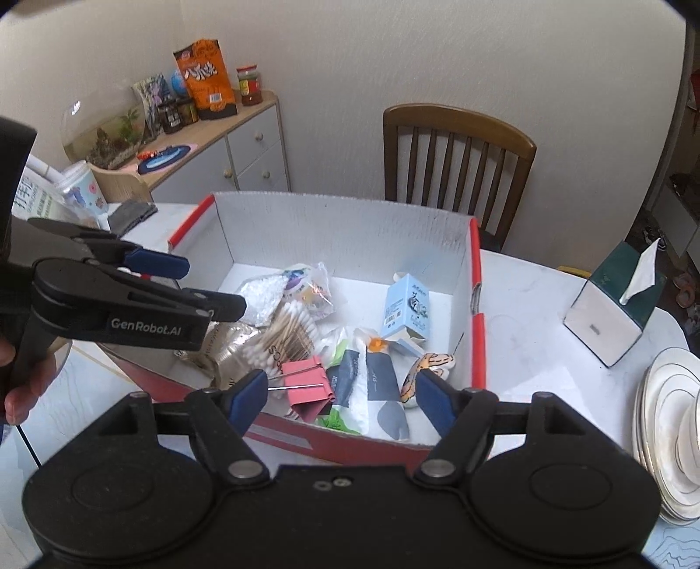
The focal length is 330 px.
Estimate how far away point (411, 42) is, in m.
0.679
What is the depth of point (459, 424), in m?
0.074
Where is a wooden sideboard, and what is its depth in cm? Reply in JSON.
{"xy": [239, 152], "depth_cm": 80.8}
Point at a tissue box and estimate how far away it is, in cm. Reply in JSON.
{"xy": [407, 313], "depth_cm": 28.4}
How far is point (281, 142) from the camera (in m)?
1.020
